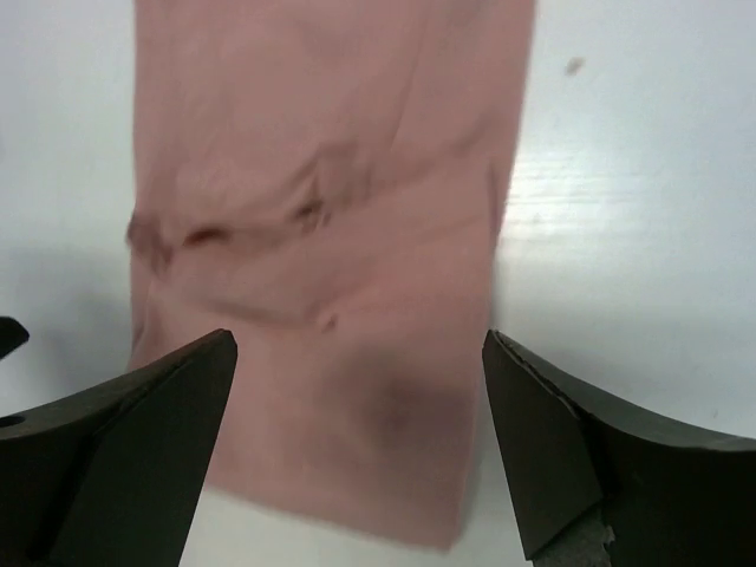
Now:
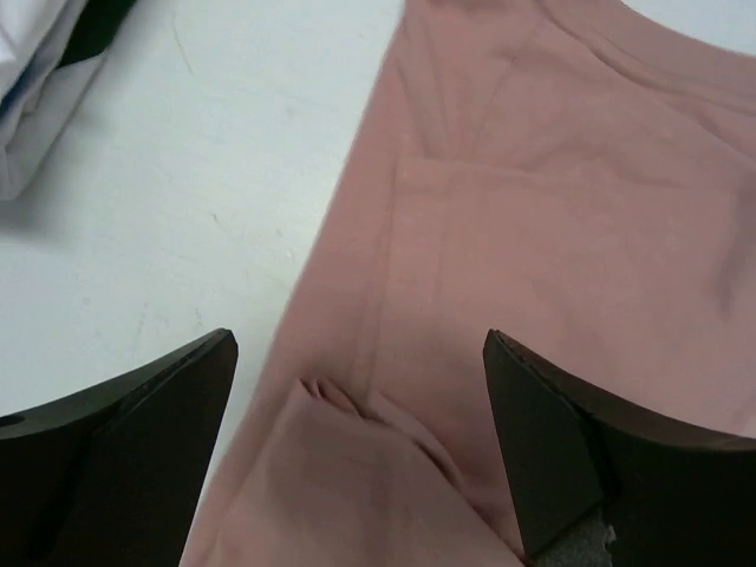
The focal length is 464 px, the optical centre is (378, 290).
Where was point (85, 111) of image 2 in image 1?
out of view
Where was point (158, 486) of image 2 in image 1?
on the gripper
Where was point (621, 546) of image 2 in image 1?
on the gripper
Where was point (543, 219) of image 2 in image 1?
out of view
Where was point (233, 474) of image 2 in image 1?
[136, 273]
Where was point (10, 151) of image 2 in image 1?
out of view
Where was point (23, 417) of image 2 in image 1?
on the gripper
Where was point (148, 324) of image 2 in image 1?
[51, 197]
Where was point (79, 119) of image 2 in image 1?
out of view
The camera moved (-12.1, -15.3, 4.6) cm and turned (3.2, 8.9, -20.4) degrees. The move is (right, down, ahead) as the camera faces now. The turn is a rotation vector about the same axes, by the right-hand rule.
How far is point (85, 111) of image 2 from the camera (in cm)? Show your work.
Match in image 1: out of view, so can't triangulate
Depth by eye ≈ 26.3 cm
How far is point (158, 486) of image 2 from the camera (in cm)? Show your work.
Match in image 1: it moves with the camera, so can't triangulate
Depth by eye ≈ 9.9 cm
